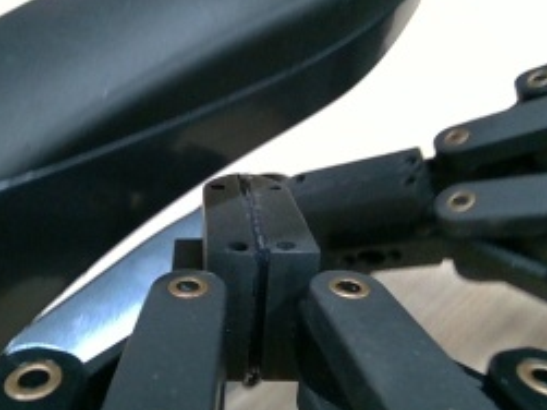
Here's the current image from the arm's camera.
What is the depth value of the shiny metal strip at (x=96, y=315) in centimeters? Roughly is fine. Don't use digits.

eleven centimetres

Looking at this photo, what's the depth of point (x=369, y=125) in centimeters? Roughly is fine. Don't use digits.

twenty centimetres

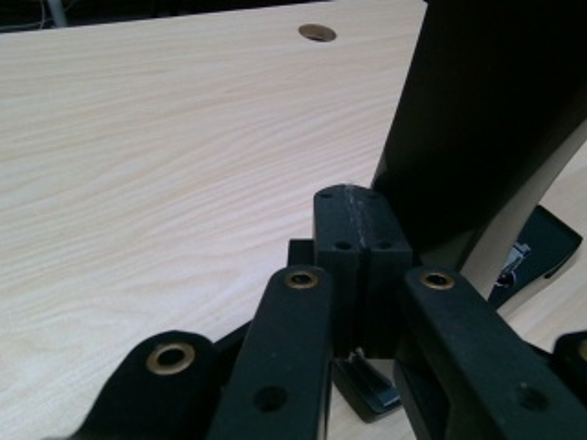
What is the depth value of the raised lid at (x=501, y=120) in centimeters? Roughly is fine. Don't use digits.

eight centimetres

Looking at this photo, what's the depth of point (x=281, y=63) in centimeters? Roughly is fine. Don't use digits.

forty-four centimetres

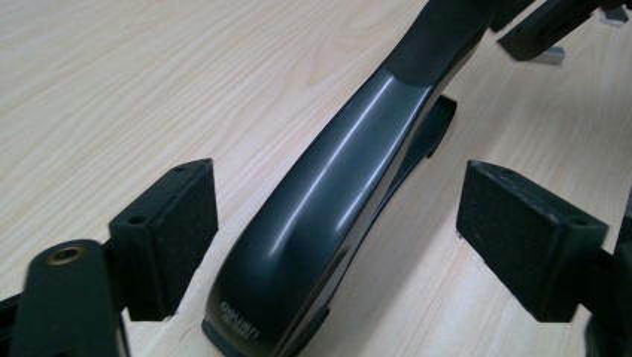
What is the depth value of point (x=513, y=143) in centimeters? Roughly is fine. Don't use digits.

twenty-five centimetres

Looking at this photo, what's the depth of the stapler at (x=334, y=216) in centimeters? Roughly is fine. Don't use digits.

thirteen centimetres

